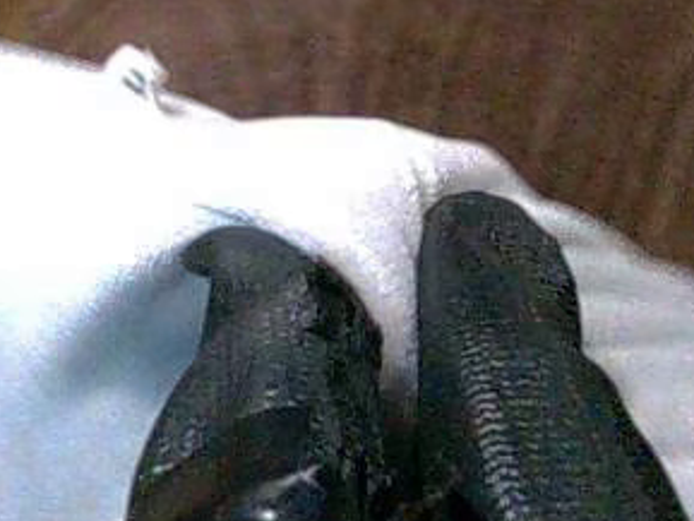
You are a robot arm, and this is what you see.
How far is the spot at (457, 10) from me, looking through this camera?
Roughly 0.725 m.
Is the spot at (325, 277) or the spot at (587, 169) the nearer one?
The spot at (325, 277).
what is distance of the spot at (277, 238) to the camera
Roughly 0.082 m.
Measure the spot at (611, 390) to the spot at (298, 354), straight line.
Roughly 0.022 m.
